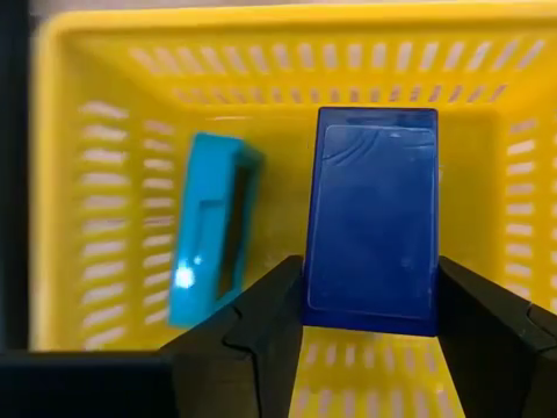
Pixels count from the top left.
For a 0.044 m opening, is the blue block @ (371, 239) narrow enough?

yep

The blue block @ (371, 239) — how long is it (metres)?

0.058 m

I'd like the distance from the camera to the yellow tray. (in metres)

0.112 m

